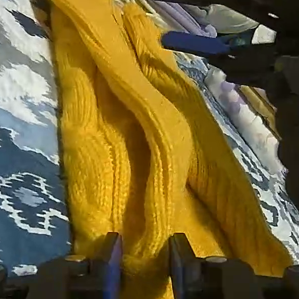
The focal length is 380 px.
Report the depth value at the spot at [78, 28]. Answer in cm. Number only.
24.7
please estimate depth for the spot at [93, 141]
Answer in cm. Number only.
19.1
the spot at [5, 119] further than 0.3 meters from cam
no
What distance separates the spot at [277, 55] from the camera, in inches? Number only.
9.9
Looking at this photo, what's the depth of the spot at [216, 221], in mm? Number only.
275
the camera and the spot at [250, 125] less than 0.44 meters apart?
no
